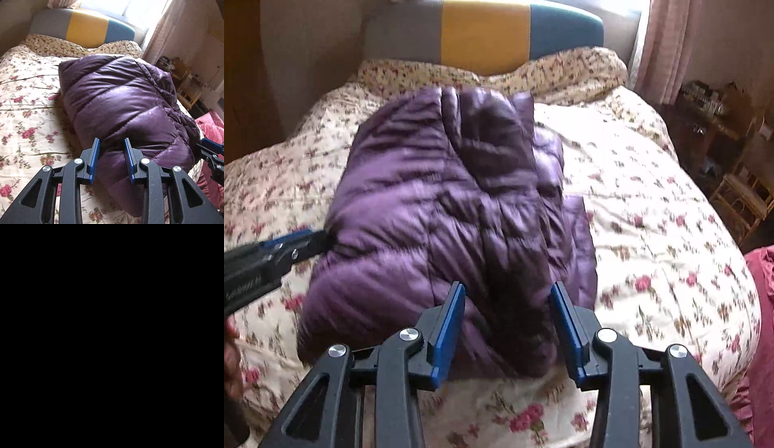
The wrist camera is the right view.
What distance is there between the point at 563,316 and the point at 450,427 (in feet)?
0.490

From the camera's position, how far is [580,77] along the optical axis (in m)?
0.923

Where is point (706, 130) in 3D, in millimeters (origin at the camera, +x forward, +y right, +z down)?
(1047, 1274, -590)

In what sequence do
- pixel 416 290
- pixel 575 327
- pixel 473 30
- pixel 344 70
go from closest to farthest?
1. pixel 575 327
2. pixel 416 290
3. pixel 473 30
4. pixel 344 70

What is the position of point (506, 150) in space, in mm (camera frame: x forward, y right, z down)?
(191, 6, -57)

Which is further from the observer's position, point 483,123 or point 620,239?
point 620,239

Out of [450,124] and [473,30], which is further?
[473,30]

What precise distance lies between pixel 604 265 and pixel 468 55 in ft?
3.217

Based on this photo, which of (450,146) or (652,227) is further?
(652,227)

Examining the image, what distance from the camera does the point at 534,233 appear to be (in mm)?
155

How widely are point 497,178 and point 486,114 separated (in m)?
0.062

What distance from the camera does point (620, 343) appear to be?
65 millimetres

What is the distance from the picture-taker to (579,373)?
0.061m

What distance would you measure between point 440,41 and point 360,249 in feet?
3.381

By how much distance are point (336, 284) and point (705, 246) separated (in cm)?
47.5

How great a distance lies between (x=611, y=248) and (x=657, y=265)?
71mm

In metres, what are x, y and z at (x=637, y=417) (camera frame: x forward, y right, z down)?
(0.038, 0.032, 0.045)

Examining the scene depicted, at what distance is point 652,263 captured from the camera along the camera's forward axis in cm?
27.4

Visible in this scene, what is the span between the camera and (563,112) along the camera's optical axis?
704 mm

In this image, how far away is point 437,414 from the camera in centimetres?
15.0

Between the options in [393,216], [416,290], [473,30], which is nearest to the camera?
[416,290]

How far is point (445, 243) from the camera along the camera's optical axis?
0.151m

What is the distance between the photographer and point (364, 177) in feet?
0.619
